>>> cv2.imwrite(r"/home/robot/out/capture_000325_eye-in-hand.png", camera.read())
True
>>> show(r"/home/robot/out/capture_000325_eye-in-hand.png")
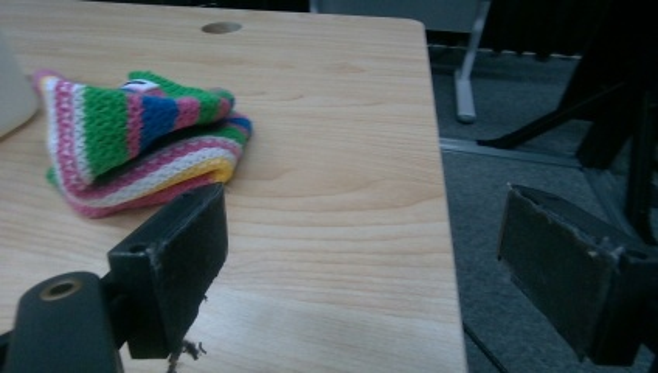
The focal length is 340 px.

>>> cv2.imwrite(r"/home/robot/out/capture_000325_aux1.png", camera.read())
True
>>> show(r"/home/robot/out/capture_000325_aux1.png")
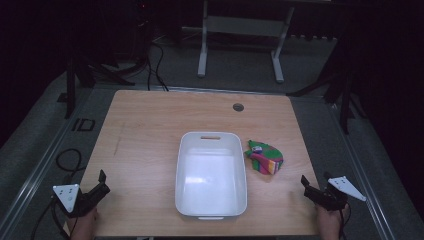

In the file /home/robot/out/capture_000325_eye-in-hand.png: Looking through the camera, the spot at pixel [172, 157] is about 16.5 cm away.
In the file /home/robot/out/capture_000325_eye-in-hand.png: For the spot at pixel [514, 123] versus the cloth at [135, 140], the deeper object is the spot at pixel [514, 123].
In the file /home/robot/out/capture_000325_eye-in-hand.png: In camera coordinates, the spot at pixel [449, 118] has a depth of 141.1 cm.
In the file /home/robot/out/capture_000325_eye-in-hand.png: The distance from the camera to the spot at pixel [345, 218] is 17.9 cm.
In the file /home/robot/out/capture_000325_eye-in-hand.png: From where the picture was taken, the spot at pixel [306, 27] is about 42.3 cm away.
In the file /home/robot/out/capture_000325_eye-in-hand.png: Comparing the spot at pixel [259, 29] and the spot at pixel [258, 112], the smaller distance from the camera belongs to the spot at pixel [258, 112].
